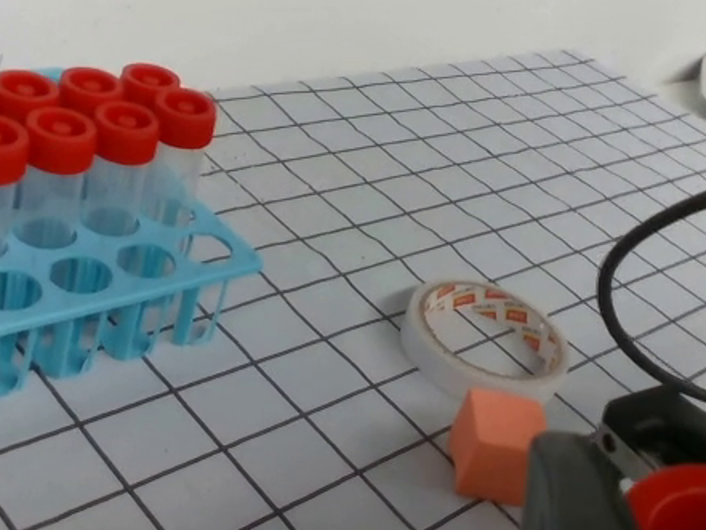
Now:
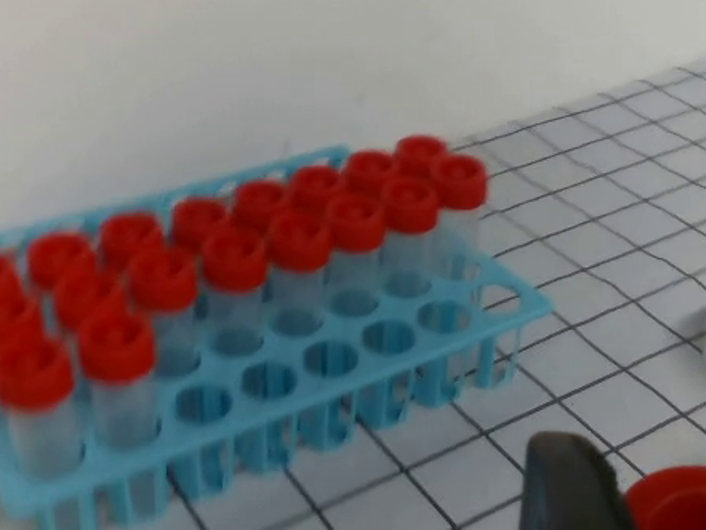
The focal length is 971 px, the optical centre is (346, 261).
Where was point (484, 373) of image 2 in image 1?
[182, 329]
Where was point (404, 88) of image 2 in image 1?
[139, 24]
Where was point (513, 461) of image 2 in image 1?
[199, 421]
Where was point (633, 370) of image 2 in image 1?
[332, 340]
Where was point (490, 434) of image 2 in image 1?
[180, 392]
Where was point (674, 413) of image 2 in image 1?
[366, 384]
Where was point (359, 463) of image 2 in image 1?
[27, 414]
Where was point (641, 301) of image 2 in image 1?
[349, 276]
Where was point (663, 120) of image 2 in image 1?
[396, 113]
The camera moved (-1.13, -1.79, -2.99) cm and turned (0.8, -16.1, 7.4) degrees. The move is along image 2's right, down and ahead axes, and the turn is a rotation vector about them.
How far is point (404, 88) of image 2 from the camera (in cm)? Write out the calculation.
Match in image 1: (139, 24)
Lens distortion: small
With the camera's turn undone = (139, 24) rotated by (-0.8, 16.1, -7.4) degrees = (387, 54)
Disparity in y = 54 − 88 = -34 px
Pixels from centre = 54 − 261 = -207 px
Depth = (focal length × move down − pixels from centre × move ahead) ÷ disparity = (971 × (-1.79) − (-207) × (-2.99)) ÷ (-34) = (-1738.09 − 618.93) ÷ (-34) = -2357.02 ÷ (-34) = 69.3 cm
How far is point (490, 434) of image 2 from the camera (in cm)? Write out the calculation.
Match in image 1: (180, 392)
Lens distortion: small
With the camera's turn undone = (180, 392) rotated by (-0.8, 16.1, -7.4) degrees = (473, 408)
Disparity in y = 408 − 434 = -26 px
Pixels from centre = 408 − 261 = 147 px
Depth = (focal length × move down − pixels from centre × move ahead) ÷ disparity = (971 × (-1.79) − 147 × (-2.99)) ÷ (-26) = (-1738.09 − (-439.53)) ÷ (-26) = -1298.56 ÷ (-26) = 49.9 cm
